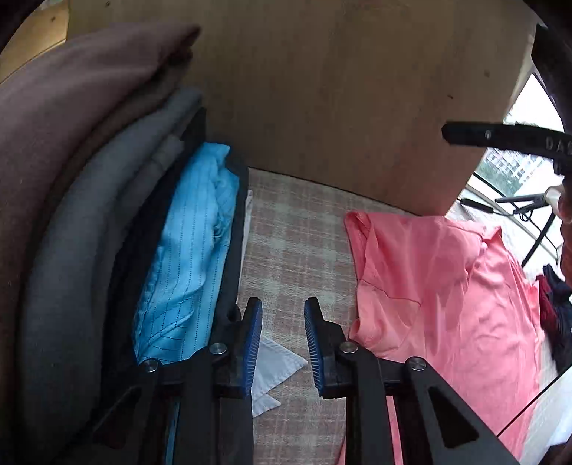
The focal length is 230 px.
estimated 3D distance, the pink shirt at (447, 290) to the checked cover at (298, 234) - 0.177 m.
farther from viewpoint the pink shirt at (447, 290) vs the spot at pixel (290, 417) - The pink shirt at (447, 290).
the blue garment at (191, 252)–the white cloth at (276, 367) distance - 0.097 m.
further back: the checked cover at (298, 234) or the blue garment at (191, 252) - The checked cover.
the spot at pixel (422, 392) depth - 0.044 m.
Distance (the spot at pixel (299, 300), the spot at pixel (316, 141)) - 0.144 m.
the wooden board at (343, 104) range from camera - 0.175 m.
